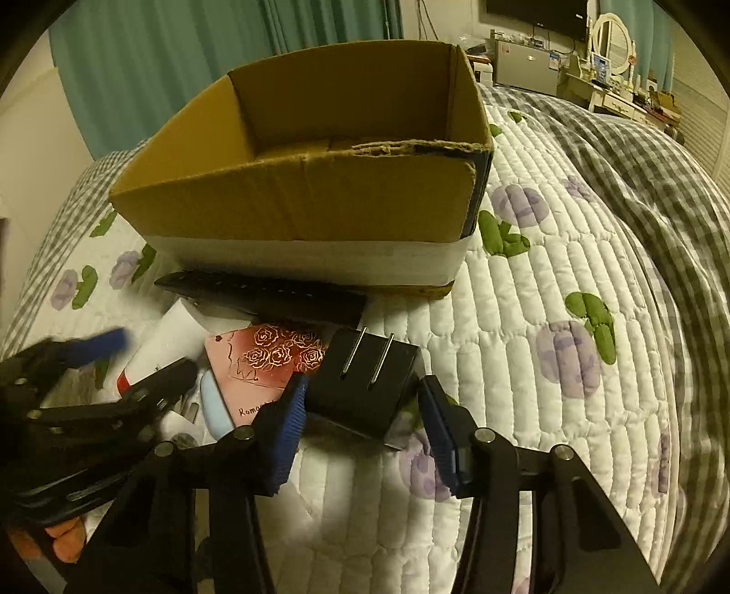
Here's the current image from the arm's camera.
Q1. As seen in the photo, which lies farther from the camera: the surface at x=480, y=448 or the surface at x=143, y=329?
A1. the surface at x=143, y=329

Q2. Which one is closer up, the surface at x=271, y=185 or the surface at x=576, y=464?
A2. the surface at x=576, y=464

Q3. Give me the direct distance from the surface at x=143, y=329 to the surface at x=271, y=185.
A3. 0.179 m

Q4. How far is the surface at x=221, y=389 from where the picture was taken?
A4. 0.130 m

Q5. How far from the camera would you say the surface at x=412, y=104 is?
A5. 0.209 m

